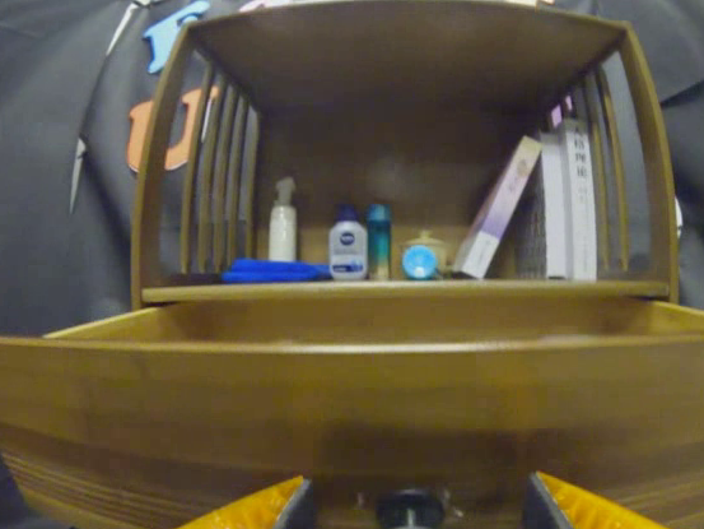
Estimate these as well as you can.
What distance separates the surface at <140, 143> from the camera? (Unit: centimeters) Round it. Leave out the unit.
114
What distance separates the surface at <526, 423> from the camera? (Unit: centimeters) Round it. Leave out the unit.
13
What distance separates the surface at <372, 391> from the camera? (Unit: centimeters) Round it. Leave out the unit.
14
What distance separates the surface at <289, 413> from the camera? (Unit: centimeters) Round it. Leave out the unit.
14
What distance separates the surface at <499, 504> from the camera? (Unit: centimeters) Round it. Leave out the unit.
13
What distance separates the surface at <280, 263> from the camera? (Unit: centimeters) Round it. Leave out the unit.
58
